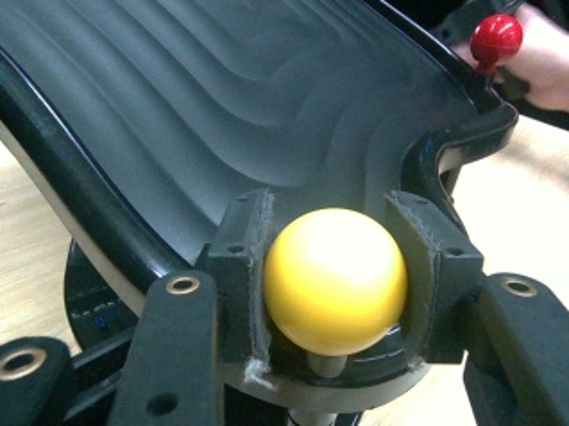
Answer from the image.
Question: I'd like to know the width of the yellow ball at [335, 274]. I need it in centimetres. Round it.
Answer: 3 centimetres wide.

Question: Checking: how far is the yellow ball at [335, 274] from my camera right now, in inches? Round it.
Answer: It's 3 inches away.

